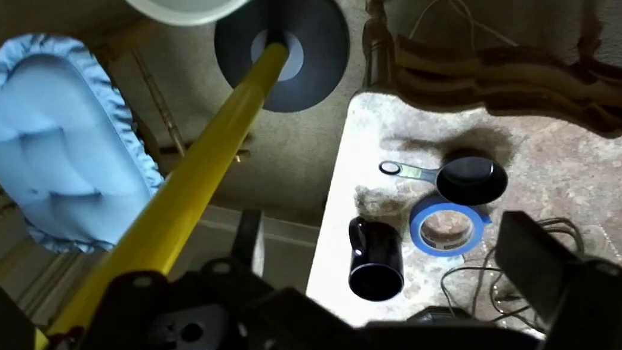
[request] How far from the camera would you say the mug located at x=378, y=259 is in inches?
[reply] around 25.2 inches
[request] Tell me the distance between the mug located at x=378, y=259 and the cushion located at x=60, y=155. Answer in inches.
[reply] around 25.6 inches
[request] Next: pixel x=506, y=305 or pixel x=286, y=301, which is closer to the camera?
[reply] pixel x=286, y=301
[request] In this image, which is closer: the measuring cup located at x=470, y=182 or the cushion located at x=60, y=155?
[reply] the measuring cup
[request] In terms of distance from the camera, does pixel x=189, y=225 exceed pixel x=48, y=229? Write 1 for yes and 0 for no.
[reply] 0
